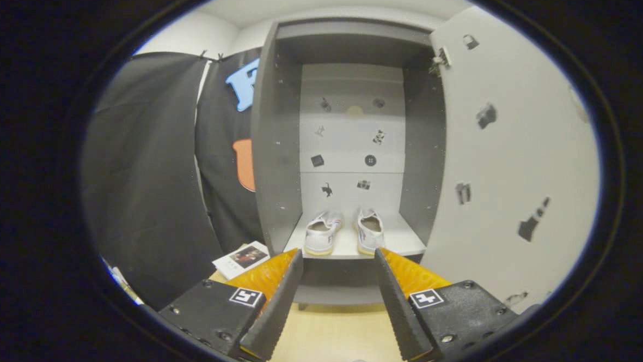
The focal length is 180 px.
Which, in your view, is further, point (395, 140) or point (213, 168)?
point (213, 168)

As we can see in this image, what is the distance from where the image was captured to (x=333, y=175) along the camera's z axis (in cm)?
56.9

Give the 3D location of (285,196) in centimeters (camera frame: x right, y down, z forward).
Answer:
(-9.0, 4.4, 43.6)

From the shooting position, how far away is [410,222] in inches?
18.54

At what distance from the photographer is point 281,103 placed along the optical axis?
37.7 centimetres

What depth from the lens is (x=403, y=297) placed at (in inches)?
2.61

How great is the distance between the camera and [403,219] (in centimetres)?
52.5

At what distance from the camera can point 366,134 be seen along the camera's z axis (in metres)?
0.536

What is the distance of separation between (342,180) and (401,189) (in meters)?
0.206

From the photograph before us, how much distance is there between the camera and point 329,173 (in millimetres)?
569

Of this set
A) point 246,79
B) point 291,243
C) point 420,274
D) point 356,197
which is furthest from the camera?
point 246,79

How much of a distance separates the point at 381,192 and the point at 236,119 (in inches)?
33.38

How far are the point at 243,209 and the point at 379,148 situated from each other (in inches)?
31.10

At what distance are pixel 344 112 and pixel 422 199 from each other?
37.9cm

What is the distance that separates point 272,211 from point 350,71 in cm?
55.2

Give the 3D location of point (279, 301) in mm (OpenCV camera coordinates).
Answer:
(-26, 76, 75)

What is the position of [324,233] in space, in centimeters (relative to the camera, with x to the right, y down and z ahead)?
(0.6, 13.1, 37.4)

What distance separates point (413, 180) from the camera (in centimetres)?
46.7

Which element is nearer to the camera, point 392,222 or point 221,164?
point 392,222

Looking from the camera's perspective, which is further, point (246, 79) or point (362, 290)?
point (246, 79)

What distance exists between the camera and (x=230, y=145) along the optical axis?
34.90 inches

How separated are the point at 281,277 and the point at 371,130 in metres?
0.536

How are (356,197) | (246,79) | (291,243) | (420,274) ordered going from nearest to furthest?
(420,274) → (291,243) → (356,197) → (246,79)
